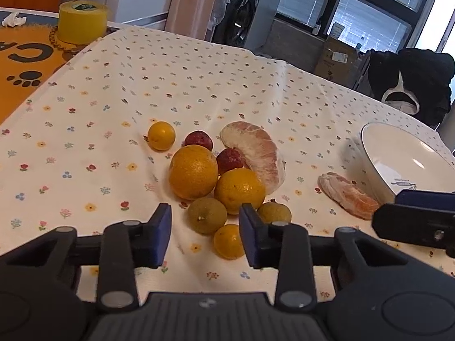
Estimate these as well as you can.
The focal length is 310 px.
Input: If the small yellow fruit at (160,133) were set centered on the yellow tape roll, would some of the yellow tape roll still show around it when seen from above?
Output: yes
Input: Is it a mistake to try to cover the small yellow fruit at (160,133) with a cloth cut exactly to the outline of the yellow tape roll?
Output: no
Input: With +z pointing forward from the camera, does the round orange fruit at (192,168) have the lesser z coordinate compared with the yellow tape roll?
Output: yes
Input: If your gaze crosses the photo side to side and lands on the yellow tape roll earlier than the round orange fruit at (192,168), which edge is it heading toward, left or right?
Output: right
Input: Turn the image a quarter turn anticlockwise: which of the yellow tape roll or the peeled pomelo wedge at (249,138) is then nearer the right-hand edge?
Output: the peeled pomelo wedge
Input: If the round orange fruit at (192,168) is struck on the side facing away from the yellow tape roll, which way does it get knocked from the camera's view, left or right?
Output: left
